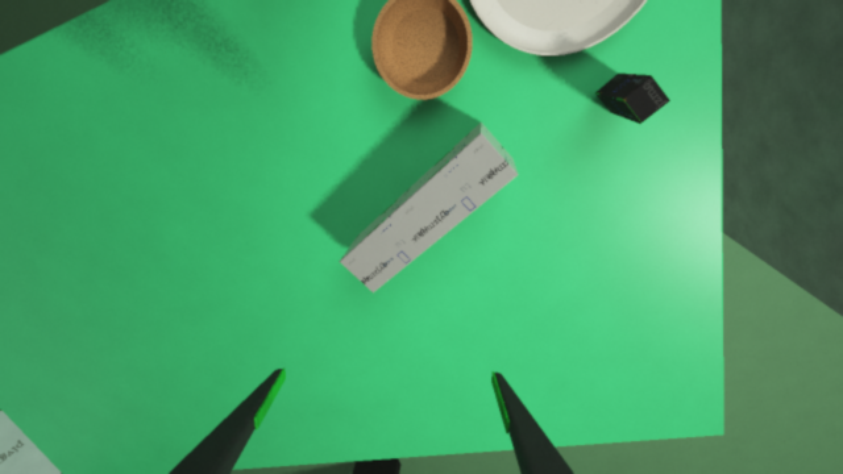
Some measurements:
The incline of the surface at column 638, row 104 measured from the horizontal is 1 degree.
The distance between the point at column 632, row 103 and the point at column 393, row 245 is 215 mm.
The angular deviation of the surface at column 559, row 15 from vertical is 90 degrees.
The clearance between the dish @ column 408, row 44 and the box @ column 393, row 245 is 40 mm.
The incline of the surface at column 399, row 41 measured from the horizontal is 2 degrees.
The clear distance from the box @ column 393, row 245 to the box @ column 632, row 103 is 86 mm.
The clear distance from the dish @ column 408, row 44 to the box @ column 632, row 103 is 110 mm.
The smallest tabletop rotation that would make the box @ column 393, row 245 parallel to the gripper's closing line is 46 degrees.
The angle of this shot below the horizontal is 64 degrees.
